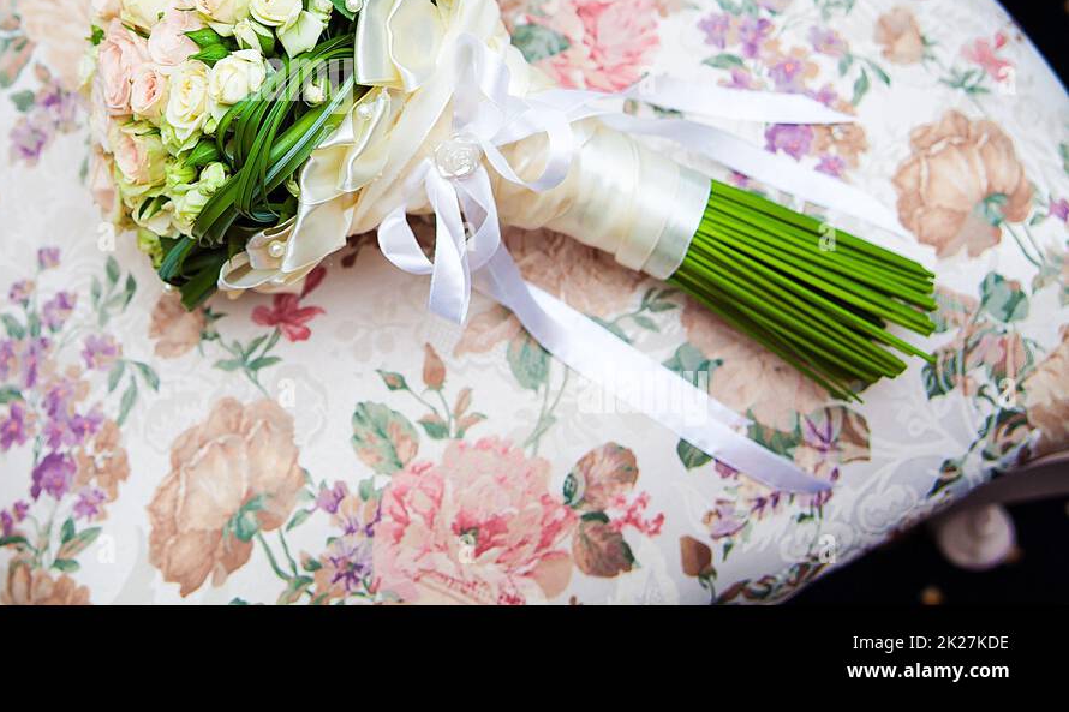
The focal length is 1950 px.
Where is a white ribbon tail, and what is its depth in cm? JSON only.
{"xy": [645, 377], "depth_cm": 71.9}
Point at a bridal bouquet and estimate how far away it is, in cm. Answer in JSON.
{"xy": [423, 94], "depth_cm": 67.2}
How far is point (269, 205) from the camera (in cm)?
65.8
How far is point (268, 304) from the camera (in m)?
0.737
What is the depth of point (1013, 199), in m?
0.732
